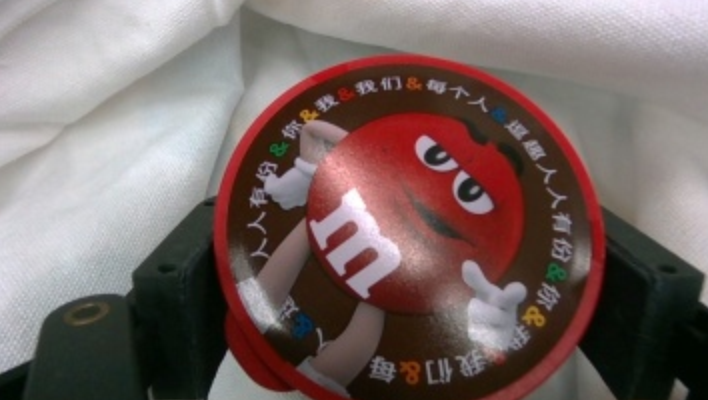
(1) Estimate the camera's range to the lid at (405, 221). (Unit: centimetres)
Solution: Somewhere near 5.8 cm.
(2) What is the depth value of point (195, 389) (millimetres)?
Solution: Estimated at 69 mm.
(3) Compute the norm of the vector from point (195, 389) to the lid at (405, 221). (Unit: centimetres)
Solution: I get 4.3 cm.
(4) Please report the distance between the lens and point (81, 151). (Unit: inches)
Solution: The camera is 5.3 in from point (81, 151).
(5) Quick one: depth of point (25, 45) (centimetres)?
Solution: Roughly 11.7 cm.
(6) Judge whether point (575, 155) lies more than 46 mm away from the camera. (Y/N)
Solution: Y.
